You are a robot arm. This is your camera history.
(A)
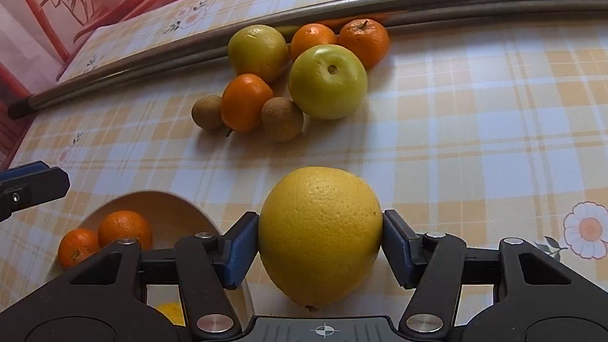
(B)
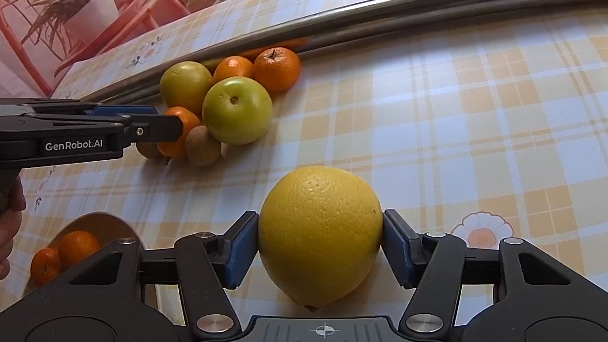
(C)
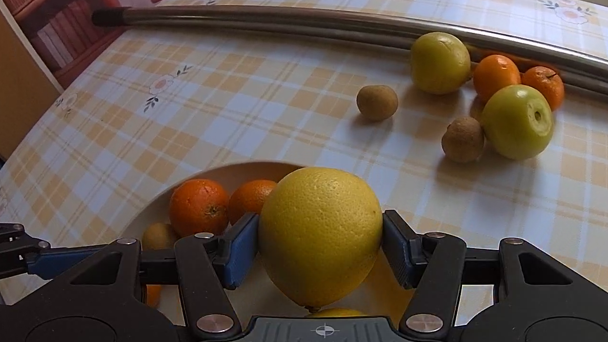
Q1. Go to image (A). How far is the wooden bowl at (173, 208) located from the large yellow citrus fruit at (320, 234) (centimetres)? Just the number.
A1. 13.0

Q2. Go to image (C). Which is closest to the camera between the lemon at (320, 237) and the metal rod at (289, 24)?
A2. lemon

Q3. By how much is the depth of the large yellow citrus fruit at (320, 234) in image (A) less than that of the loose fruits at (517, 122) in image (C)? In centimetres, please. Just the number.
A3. 7.3

